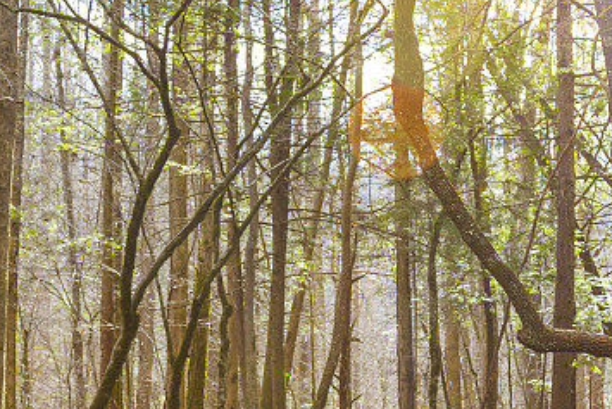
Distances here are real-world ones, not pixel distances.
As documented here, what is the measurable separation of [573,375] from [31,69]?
14.0m

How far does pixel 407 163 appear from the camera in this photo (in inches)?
560

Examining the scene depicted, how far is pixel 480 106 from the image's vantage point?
15320 millimetres

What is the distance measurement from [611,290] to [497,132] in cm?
341

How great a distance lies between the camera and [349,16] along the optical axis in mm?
13393

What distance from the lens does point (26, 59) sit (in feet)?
59.1

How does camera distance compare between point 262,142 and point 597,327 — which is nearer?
point 262,142

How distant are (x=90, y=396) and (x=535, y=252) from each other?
11.5m

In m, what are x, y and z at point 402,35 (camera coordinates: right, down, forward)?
(0.78, -1.35, 8.12)

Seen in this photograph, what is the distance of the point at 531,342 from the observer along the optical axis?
767 centimetres

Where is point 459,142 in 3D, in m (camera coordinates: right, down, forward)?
(2.32, -0.93, 15.17)

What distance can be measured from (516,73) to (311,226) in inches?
232

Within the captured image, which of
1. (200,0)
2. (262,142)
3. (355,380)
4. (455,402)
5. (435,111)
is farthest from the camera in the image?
(355,380)

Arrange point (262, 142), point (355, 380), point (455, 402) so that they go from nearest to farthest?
point (262, 142)
point (455, 402)
point (355, 380)

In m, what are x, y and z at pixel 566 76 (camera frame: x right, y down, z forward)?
(3.93, -1.91, 15.20)

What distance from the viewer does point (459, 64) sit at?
14878 mm

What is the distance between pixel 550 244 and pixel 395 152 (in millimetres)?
4682

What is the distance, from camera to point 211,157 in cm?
1467

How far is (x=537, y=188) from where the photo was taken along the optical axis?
1727 centimetres

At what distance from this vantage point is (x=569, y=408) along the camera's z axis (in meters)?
15.9

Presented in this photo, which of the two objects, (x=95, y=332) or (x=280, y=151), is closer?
(x=280, y=151)

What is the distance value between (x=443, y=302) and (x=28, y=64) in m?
9.77

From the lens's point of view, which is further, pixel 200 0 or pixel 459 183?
pixel 459 183
